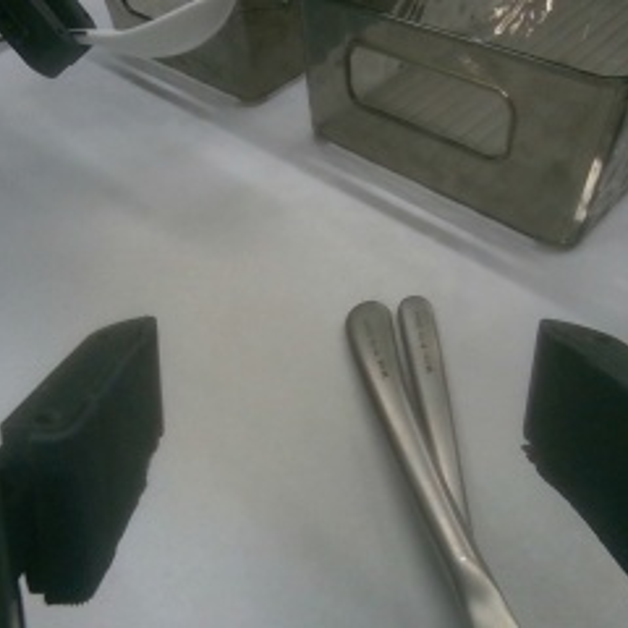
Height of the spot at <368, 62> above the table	5.2 cm
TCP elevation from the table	8.6 cm
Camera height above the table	17.8 cm
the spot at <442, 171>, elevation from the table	1.6 cm
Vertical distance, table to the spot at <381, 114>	3.1 cm
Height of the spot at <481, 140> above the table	3.3 cm
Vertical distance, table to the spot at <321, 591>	0.0 cm
